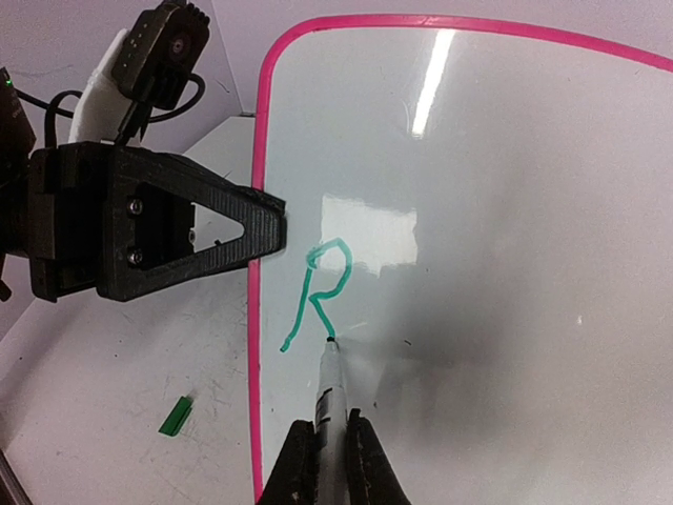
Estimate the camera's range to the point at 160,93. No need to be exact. ~15 cm
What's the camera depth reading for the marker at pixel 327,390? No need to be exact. ~11 cm
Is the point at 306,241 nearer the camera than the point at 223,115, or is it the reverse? the point at 306,241
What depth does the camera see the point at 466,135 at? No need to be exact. ~11 cm
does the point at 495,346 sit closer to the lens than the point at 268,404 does yep
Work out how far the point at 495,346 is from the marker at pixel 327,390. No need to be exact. ~6 cm
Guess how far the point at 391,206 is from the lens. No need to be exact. ~12 cm
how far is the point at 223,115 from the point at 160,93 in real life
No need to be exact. ~65 cm
